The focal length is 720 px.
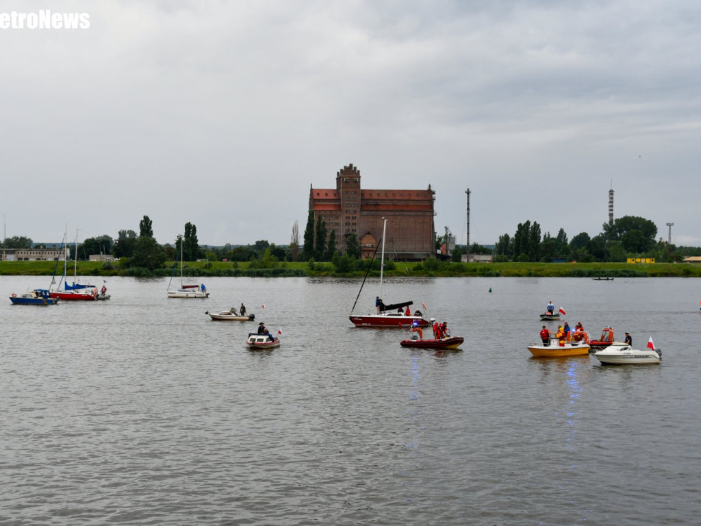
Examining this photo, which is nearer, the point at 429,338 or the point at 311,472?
the point at 311,472

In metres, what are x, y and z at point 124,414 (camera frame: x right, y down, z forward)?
(-11.82, 7.92, 37.59)

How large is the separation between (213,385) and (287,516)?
2302 cm

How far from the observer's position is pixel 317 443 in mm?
32438

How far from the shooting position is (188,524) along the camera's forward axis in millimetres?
23375

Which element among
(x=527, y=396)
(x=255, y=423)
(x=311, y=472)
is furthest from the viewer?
(x=527, y=396)

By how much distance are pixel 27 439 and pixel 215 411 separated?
935cm

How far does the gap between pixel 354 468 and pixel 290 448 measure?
3.66 m

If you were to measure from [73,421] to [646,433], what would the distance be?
2801cm

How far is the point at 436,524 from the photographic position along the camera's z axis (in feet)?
77.3

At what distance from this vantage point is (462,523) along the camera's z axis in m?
23.6

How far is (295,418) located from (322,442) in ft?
16.1

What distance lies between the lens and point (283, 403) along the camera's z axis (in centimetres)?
4088

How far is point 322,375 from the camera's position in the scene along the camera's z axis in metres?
50.5

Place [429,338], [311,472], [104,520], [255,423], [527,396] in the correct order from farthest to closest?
[429,338]
[527,396]
[255,423]
[311,472]
[104,520]

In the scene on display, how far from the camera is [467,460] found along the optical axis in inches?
1172

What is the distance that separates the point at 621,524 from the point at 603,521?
58cm

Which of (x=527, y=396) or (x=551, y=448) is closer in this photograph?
(x=551, y=448)

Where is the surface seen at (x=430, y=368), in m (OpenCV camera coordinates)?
(6.06, 7.91, 54.19)

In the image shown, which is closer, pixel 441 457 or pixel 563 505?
pixel 563 505

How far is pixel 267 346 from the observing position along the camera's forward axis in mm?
64250

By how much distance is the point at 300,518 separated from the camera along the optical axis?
24.1m

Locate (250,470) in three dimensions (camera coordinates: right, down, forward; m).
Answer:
(-3.96, 8.22, 28.58)
